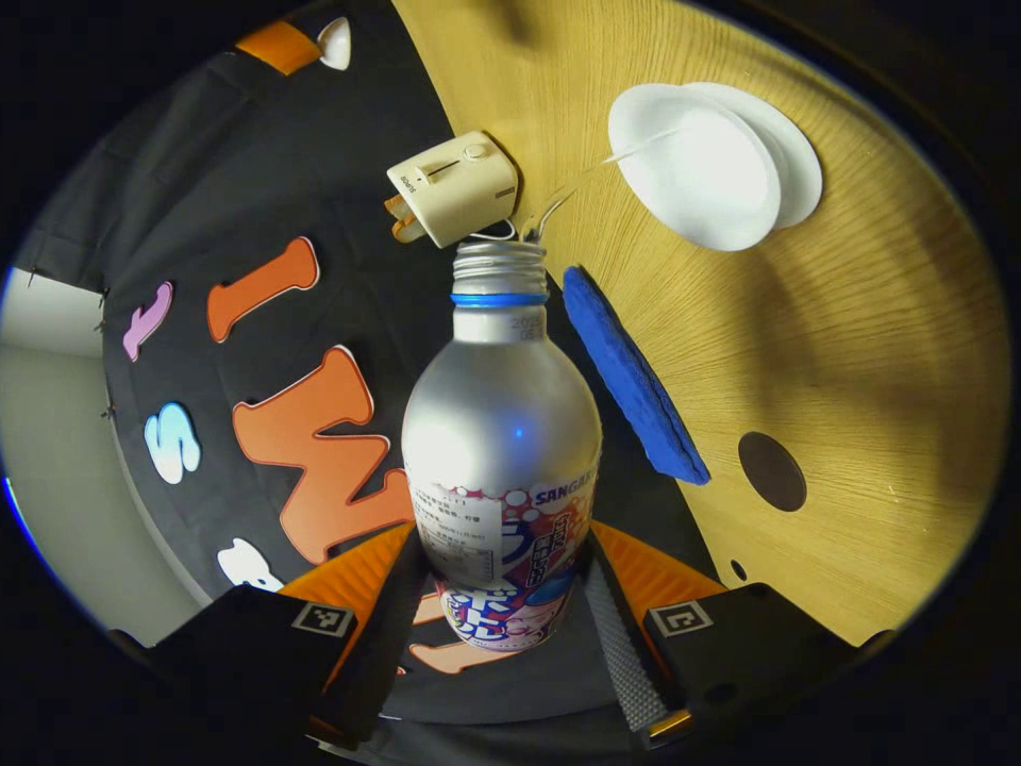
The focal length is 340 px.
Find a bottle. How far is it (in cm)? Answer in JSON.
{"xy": [503, 418], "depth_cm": 8.5}
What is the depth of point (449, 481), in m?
0.088
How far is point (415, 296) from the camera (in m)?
0.600
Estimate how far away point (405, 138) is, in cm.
47.3
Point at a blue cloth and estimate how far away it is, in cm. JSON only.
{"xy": [621, 365], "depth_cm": 41.2}
